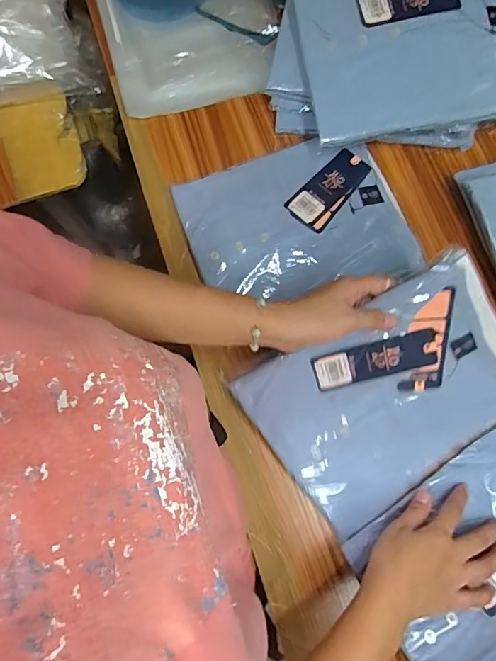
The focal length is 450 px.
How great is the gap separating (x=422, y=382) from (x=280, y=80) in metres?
0.398

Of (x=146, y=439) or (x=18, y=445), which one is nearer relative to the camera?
(x=18, y=445)

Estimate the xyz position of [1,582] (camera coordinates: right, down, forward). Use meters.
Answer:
(-0.091, 0.092, 0.172)

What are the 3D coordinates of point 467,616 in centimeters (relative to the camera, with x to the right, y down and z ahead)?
(20.9, 27.1, 44.8)

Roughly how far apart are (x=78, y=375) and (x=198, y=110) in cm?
48.2

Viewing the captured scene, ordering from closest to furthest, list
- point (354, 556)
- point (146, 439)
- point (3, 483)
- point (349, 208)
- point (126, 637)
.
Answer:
point (3, 483) → point (126, 637) → point (146, 439) → point (354, 556) → point (349, 208)

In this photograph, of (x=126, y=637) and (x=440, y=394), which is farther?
(x=440, y=394)

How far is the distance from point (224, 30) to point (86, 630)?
65.1 cm

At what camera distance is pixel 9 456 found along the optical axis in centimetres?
17.9

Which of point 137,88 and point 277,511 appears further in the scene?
point 137,88

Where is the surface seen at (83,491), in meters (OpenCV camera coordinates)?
(-0.072, 0.070, 0.202)

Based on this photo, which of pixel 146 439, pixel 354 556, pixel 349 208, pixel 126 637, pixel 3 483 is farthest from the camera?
pixel 349 208

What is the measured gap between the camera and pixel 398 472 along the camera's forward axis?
495 millimetres

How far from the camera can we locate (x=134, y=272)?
375 millimetres

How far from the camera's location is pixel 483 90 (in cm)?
51.9

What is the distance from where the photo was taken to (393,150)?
0.573m

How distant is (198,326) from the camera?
37.9 centimetres

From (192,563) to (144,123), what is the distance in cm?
52.9

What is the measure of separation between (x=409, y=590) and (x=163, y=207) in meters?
0.484

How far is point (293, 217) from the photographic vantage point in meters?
0.532

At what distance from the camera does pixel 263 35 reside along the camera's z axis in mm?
569

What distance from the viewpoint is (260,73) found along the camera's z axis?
1.920 feet

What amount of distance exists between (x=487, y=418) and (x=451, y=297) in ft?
0.556
